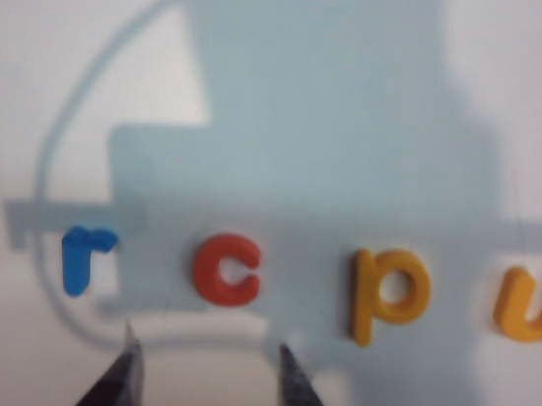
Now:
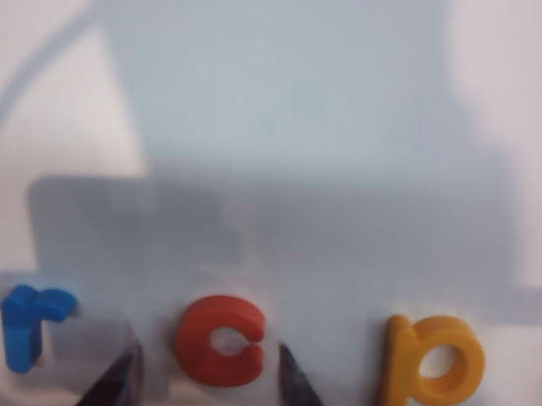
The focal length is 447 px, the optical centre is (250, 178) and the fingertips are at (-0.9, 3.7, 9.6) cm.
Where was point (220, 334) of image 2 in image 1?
[227, 264]
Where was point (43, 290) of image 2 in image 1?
[93, 230]
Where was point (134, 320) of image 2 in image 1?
[164, 253]
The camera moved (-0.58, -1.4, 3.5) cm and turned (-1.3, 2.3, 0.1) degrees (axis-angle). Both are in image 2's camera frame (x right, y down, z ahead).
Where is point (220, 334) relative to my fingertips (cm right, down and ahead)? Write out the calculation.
Same point in image 1: (227, 264)
Lens distortion: small
Without the rotation = (227, 264) rotated by (1.3, -2.3, -0.1) degrees = (209, 254)
Parallax in y = 254 - 334 = -80 px
Pixels from centre = 254 - 178 = 76 px
Depth = (focal length * move down - pixels from centre * move ahead) / parallax = (447 * (-1.4) - 76 * 3.5) / (-80) = (-625.8 - 266) / (-80) = -891.8 / (-80) = 11.1 cm
Right of the camera = (x - centre x) * depth / focal length = (220 - 250) * 11.1 / 447 = -0.7 cm
Down from the camera = (y - centre y) * depth / focal length = (334 - 178) * 11.1 / 447 = 3.9 cm
From the fingertips = (right, down, depth) - fingertips = (-0.7, 3.9, 11.1) - (-0.9, 3.7, 9.6) = (0.2, 0.2, 1.5) cm
Between the fingers? maybe
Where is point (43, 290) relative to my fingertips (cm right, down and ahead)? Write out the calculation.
Same point in image 1: (93, 230)
Lens distortion: small
Without the rotation = (93, 230) rotated by (1.3, -2.3, -0.1) degrees = (73, 221)
Parallax in y = 221 - 290 = -69 px
Pixels from centre = 221 - 178 = 43 px
Depth = (focal length * move down - pixels from centre * move ahead) / parallax = (447 * (-1.4) - 43 * 3.5) / (-69) = (-625.8 - 150.5) / (-69) = -776.3 / (-69) = 11.3 cm
Right of the camera = (x - centre x) * depth / focal length = (43 - 250) * 11.3 / 447 = -5.2 cm
Down from the camera = (y - centre y) * depth / focal length = (290 - 178) * 11.3 / 447 = 2.8 cm
From the fingertips = (right, down, depth) - fingertips = (-5.2, 2.8, 11.3) - (-0.9, 3.7, 9.6) = (-4.3, -0.9, 1.7) cm
Between the fingers? no
